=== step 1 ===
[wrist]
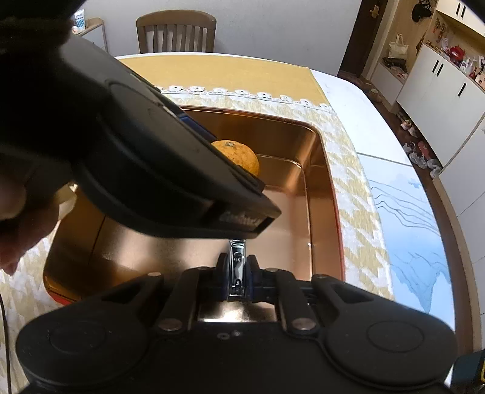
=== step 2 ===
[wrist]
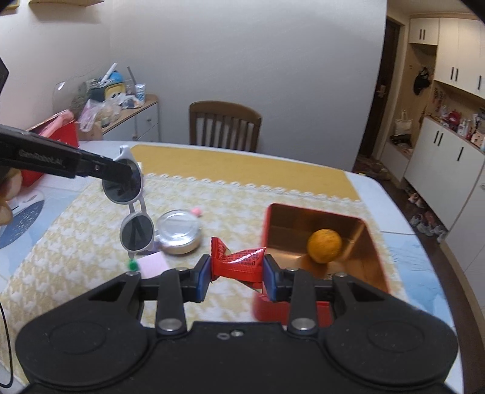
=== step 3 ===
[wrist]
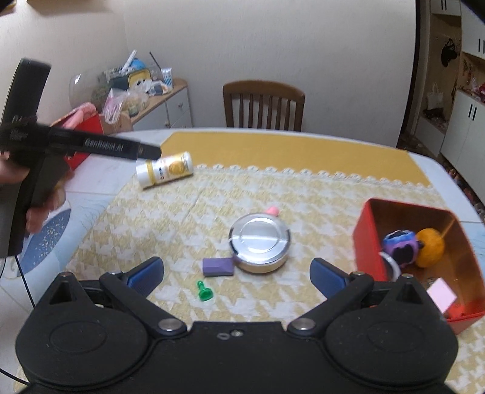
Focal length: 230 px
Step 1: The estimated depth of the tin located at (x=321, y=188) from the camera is 17.7 centimeters.
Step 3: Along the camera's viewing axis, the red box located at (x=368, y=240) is 23.5 centimeters out.
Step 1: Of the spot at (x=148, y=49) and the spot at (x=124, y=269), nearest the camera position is the spot at (x=124, y=269).
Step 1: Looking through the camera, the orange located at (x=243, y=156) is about 16.5 centimeters away.
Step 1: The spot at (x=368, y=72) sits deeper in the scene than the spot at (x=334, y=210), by 202.3 centimeters.
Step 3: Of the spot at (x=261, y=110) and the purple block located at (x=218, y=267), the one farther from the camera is the spot at (x=261, y=110).
